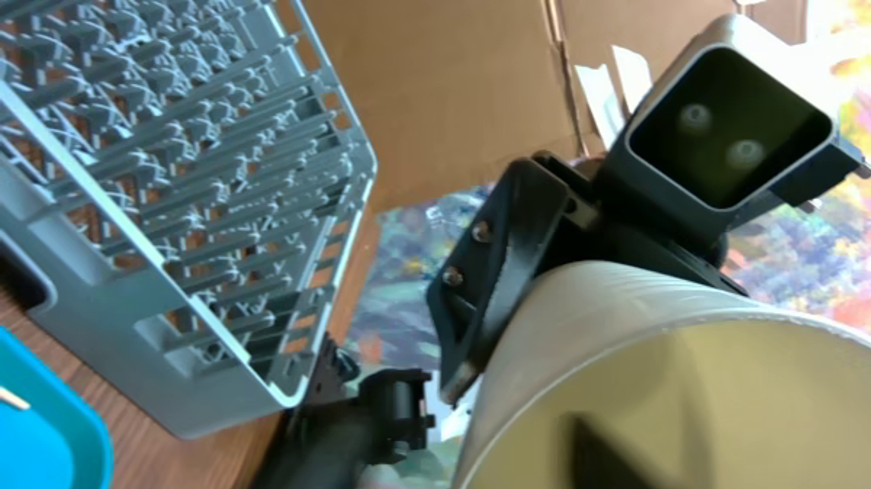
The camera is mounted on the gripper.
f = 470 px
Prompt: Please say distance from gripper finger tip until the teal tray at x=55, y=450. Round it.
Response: about 35 cm

